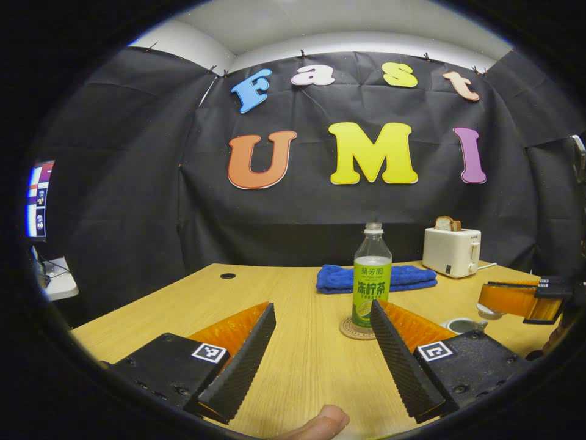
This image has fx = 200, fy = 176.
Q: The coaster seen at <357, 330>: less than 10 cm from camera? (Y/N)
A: N
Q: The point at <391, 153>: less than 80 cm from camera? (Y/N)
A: Y
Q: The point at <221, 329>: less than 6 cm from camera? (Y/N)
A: N
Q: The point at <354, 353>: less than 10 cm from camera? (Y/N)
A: N
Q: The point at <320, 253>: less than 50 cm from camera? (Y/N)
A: N
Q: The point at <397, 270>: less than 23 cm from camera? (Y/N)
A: N
